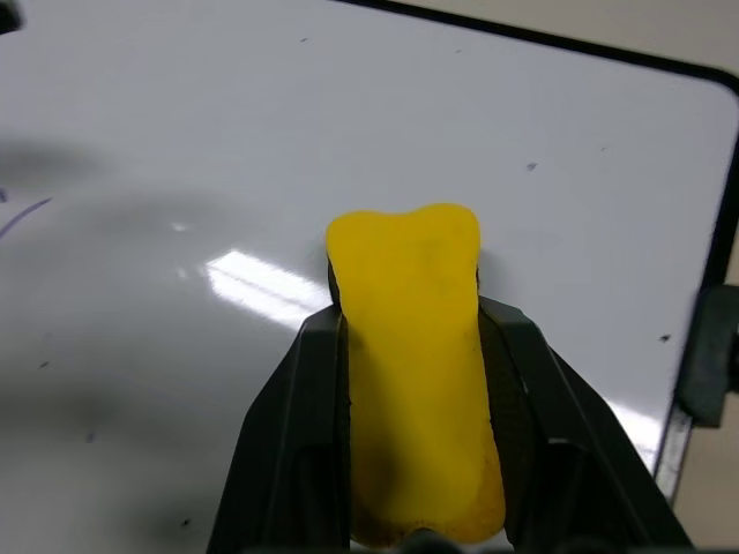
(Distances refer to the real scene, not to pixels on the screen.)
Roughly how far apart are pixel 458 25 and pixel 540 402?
0.476 feet

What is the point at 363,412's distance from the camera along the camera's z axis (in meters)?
0.087

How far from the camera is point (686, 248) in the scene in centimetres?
12.8

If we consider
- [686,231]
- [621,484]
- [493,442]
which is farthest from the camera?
[686,231]

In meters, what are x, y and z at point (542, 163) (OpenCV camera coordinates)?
(0.057, -0.036, 0.145)

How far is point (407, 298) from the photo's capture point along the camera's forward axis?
9.6 cm

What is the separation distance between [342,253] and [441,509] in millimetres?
55

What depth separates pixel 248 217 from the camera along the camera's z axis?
0.147 meters

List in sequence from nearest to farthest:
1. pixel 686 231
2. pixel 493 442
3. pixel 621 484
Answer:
pixel 621 484, pixel 493 442, pixel 686 231

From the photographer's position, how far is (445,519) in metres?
0.078

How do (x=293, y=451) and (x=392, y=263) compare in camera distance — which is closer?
(x=293, y=451)

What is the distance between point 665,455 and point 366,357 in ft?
0.258

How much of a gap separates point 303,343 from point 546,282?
81 mm

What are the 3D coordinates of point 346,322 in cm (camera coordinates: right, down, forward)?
(-0.3, 1.0, 9.5)

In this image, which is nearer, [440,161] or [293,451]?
[293,451]

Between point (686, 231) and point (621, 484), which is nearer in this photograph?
point (621, 484)

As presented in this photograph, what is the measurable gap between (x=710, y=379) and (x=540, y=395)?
0.076 meters

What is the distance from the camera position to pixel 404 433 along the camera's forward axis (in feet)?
0.280

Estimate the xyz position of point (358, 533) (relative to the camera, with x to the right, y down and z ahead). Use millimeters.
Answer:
(-1, 47, 82)

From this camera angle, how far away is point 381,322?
9.4 centimetres

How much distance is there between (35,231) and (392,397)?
0.138 m

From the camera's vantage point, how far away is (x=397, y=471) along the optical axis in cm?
8.3

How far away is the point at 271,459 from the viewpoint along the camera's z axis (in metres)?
0.062
